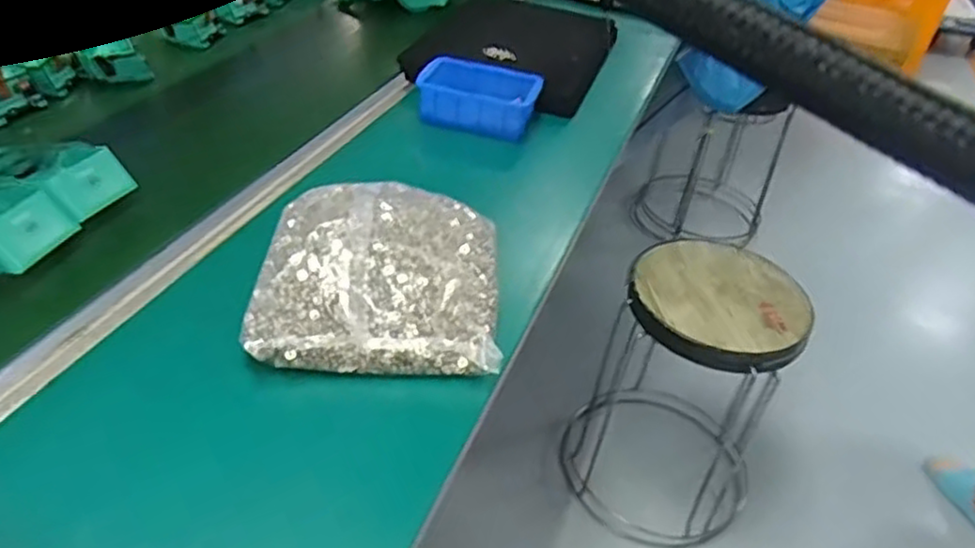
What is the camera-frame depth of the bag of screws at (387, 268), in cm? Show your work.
Opposite edges: (252, 292), (499, 292)
Actual size across the view ~ 21.4 cm
Apparent size = 499 - 252 = 247 px
Focal length ~ 720 px
Distance = focal length * actual size / apparent size = 720 * 21.4 / 247 = 62.4 cm
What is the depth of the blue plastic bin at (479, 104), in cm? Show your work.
Opposite edges: (415, 84), (534, 109)
Actual size across the view ~ 15.7 cm
Apparent size = sqrt((534 - 415)**2 + (109 - 84)**2) = 122 px
Distance = focal length * actual size / apparent size = 720 * 15.7 / 122 = 92.7 cm
